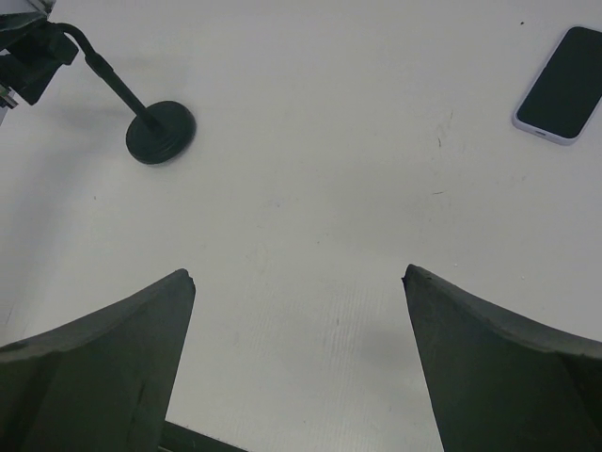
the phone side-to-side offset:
Right 300 millimeters
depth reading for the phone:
426 millimeters
